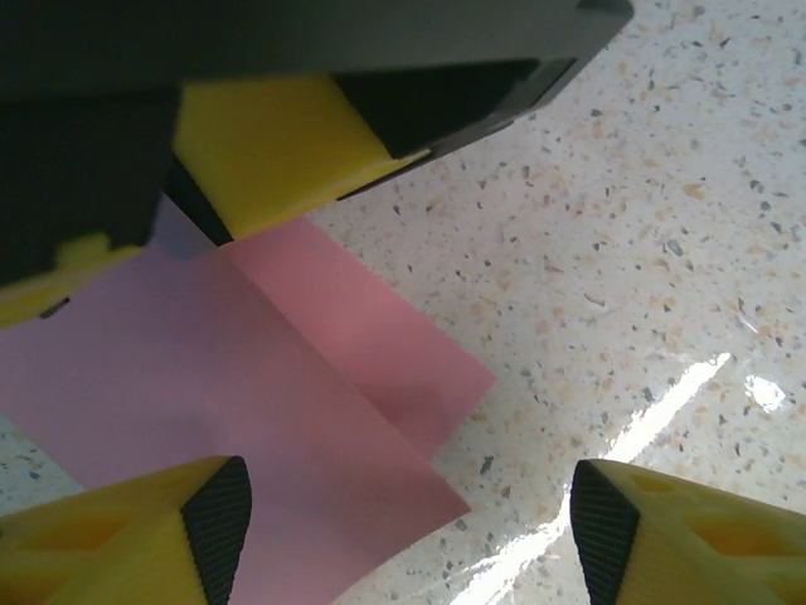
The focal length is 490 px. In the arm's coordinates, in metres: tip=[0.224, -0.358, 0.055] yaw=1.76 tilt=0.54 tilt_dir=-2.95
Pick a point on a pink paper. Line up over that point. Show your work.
Pink paper: pixel (418, 377)
Going straight down, the gripper lands at: (410, 435)
Error right in the image ≈ 0.002 m
Error up in the image ≈ 0.016 m
Image right, in the arm's axes = (cos(yaw), sin(yaw)) = (cos(1.76), sin(1.76)) = (-0.188, 0.982)
Image up, in the arm's axes = (-sin(yaw), cos(yaw)) = (-0.982, -0.188)
Move = error right × image right + error up × image up = 0.002 × (-0.188, 0.982) + 0.016 × (-0.982, -0.188) = (-0.016, -0.001) m
Target = tip + move = (0.224, -0.358) + (-0.016, -0.001) = (0.208, -0.359) m
Length of the move = √((-0.016)² + (-0.001)²) = 0.016 m
Lined up to begin with (within 0.02 m)? 0.016 < 0.02, so yes
